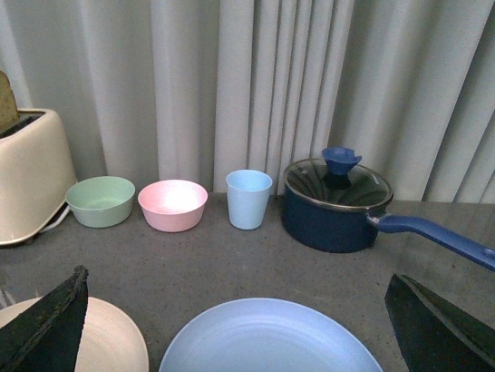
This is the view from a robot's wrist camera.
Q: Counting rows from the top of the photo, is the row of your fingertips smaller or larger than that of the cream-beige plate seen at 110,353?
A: The row number is smaller for the fingertips.
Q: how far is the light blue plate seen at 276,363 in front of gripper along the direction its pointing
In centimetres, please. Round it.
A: 17 centimetres in the pointing direction.
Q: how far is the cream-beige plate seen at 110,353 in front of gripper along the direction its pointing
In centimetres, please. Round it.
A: 18 centimetres in the pointing direction.
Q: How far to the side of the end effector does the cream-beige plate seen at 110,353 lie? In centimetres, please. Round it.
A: 11 centimetres left or so.
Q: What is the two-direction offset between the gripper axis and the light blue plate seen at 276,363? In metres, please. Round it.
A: Go 0.07 metres right and 0.27 metres down.
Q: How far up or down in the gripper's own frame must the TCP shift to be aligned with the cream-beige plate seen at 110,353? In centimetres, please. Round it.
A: You'd move 27 centimetres down.
